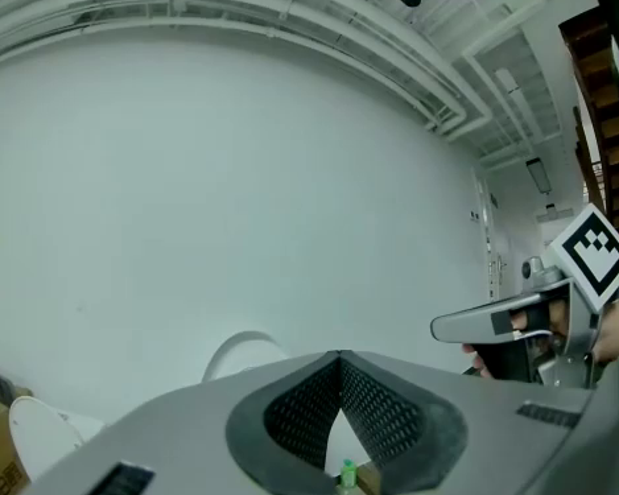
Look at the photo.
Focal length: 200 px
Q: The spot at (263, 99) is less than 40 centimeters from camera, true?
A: No.
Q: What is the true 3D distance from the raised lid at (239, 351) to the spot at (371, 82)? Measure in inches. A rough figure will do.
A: It's about 75 inches.
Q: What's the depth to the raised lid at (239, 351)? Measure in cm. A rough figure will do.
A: Somewhere near 65 centimeters.
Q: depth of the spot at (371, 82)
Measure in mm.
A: It's about 1247 millimeters away.
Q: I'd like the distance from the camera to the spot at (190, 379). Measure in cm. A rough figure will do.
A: It's 60 centimeters away.
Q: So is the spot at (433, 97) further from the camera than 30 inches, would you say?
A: Yes.
